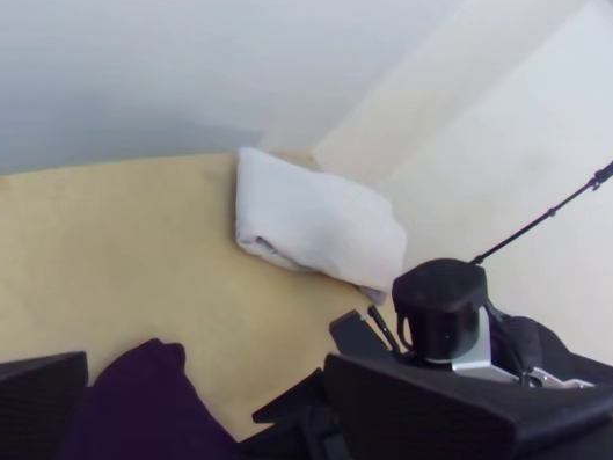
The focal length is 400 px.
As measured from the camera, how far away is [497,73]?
4.953ft

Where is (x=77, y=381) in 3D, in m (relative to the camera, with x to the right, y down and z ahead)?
(-0.057, 0.039, 0.084)

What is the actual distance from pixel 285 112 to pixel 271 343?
1.880 ft

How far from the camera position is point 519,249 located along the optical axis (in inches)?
66.42

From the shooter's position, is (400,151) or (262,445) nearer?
(262,445)

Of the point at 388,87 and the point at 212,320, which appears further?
the point at 388,87

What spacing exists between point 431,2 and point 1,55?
0.840m

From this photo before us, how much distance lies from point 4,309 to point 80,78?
328 millimetres

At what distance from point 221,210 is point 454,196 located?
1545mm

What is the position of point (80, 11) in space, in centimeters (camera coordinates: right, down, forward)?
(-24.0, -26.4, 35.9)

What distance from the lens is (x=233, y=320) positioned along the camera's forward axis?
0.457 metres

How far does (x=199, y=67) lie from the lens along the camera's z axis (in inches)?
23.02

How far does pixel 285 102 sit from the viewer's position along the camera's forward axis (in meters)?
0.838

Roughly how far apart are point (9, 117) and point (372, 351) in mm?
516

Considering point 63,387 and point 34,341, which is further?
point 34,341

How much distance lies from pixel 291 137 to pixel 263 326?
2.099 feet

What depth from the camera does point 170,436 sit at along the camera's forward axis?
12.43 inches

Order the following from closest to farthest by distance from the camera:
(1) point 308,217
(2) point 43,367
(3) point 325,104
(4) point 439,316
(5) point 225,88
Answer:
(2) point 43,367 → (4) point 439,316 → (1) point 308,217 → (5) point 225,88 → (3) point 325,104

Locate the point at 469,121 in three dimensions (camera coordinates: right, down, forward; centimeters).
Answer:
(79.0, -50.8, 173.1)

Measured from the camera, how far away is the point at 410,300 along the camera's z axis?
0.891 feet

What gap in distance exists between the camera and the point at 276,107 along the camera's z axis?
836 mm

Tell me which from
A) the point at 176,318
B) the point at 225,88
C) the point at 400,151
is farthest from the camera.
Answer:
the point at 400,151

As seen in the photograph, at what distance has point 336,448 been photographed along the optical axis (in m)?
0.268
